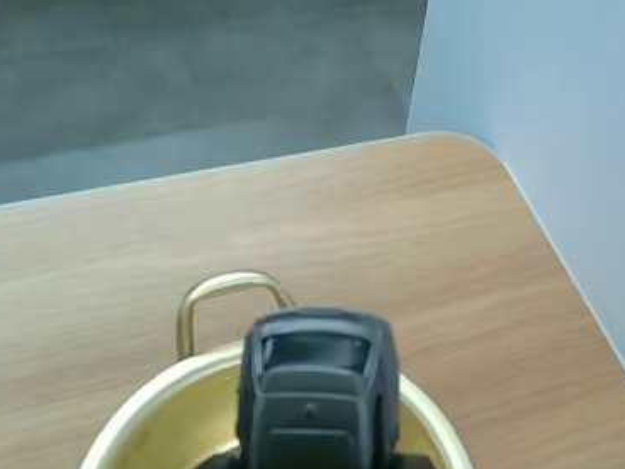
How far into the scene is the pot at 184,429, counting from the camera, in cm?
It's about 28 cm away.

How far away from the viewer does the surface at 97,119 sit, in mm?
It's 1402 mm away.

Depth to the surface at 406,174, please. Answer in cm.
Estimated at 45 cm.

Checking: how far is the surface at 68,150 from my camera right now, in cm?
The camera is 135 cm from the surface at 68,150.

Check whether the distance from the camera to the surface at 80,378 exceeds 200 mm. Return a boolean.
true

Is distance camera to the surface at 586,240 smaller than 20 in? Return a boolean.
true

